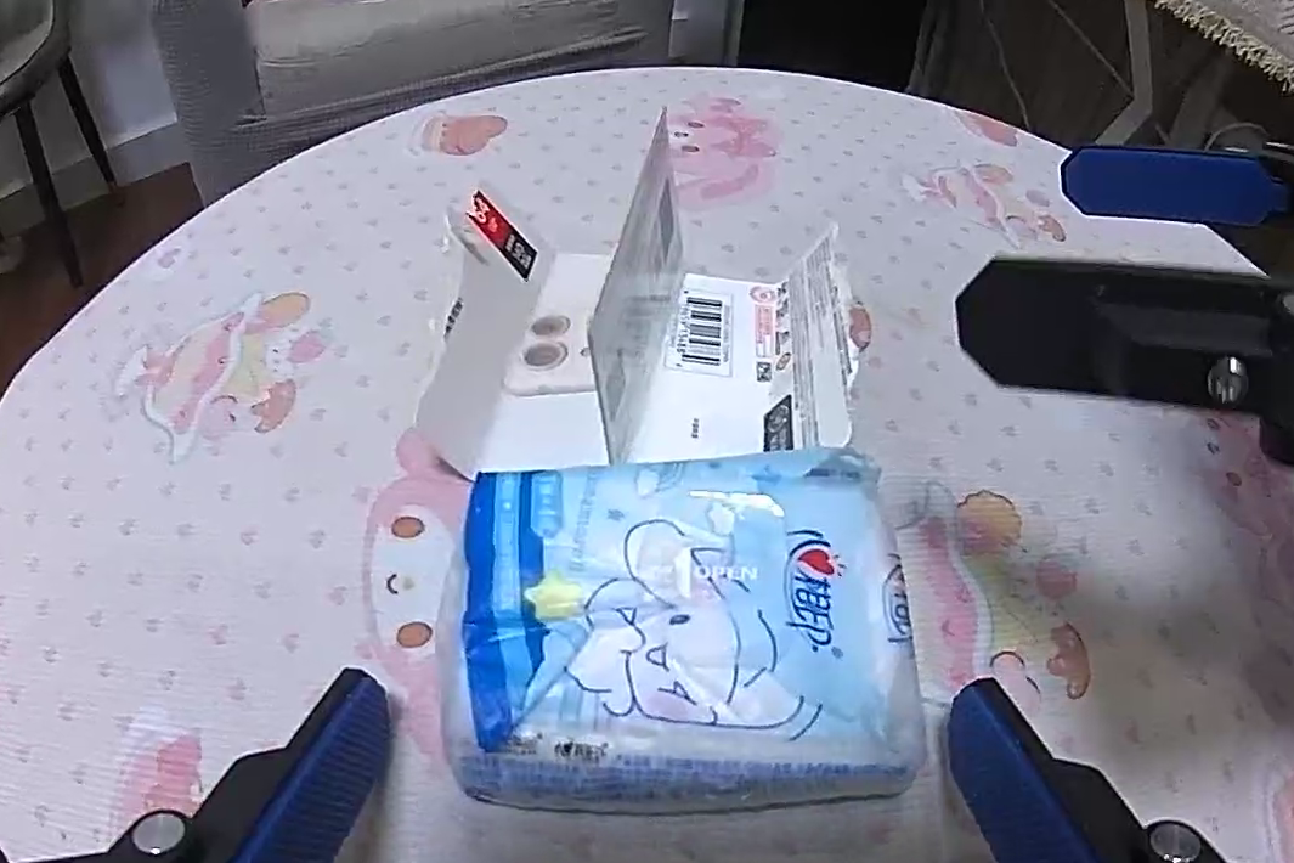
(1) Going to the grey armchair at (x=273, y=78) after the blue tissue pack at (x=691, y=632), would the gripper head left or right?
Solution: left
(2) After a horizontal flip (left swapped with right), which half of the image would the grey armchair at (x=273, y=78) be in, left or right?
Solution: right
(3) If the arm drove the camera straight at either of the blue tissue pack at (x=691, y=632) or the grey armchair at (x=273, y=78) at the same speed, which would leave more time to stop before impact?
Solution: the grey armchair
